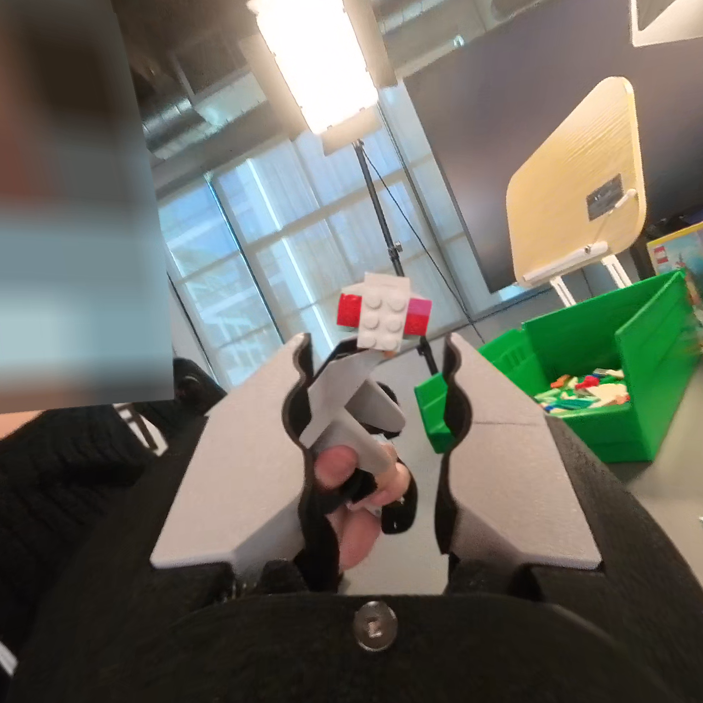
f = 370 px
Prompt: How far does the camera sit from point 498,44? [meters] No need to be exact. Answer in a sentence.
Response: The camera is separated from point 498,44 by 1.49 m.

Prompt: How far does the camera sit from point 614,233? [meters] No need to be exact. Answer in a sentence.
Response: The camera is separated from point 614,233 by 0.51 m.

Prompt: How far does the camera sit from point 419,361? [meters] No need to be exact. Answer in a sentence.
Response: The camera is separated from point 419,361 by 3.05 m.

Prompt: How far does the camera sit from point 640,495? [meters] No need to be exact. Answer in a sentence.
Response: The camera is separated from point 640,495 by 0.23 m.

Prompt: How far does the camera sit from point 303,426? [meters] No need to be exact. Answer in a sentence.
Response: The camera is separated from point 303,426 by 0.11 m.

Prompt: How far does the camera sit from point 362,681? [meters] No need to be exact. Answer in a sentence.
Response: The camera is separated from point 362,681 by 0.04 m.

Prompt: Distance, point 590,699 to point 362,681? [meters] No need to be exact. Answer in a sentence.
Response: The vector from point 590,699 to point 362,681 has a length of 0.03 m.

